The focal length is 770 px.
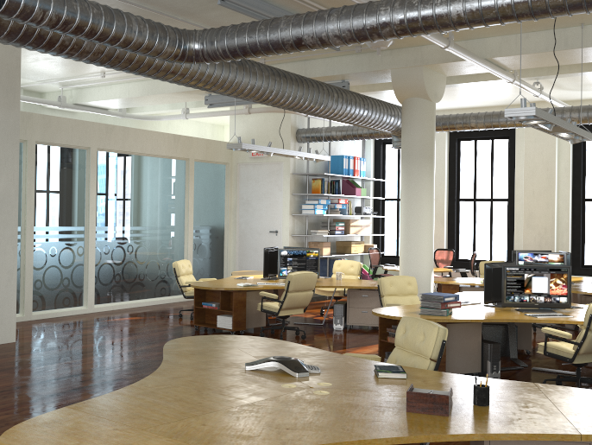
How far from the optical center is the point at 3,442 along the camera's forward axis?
11.3ft

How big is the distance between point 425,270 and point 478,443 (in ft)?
24.9

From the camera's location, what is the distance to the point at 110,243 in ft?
46.7

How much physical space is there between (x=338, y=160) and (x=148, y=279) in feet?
17.8

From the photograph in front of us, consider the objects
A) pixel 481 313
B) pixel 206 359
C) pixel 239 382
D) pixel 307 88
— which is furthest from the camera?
pixel 307 88

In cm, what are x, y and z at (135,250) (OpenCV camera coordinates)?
(-316, 55, 1485)

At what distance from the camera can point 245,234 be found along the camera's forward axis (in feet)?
57.0

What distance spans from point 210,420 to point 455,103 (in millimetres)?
14783

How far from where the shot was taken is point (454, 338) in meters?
8.99

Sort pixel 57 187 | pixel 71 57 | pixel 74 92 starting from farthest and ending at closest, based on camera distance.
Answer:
1. pixel 74 92
2. pixel 57 187
3. pixel 71 57

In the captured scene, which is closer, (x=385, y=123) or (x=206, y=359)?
(x=206, y=359)

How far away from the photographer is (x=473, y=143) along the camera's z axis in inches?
984

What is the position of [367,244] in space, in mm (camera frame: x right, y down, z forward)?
(1689, 540, 18979)

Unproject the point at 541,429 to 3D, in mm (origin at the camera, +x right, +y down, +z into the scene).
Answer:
(1259, 1070, 4199)

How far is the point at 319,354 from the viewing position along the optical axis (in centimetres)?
612

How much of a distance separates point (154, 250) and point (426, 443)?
11.2m

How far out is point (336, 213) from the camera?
1759cm

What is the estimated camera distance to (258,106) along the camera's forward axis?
17.2 metres

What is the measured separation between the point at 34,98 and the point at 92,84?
1.23 metres

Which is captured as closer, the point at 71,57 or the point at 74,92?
the point at 71,57

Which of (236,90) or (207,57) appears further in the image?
(236,90)

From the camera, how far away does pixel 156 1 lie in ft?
30.2

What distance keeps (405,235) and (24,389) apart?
6.66 meters
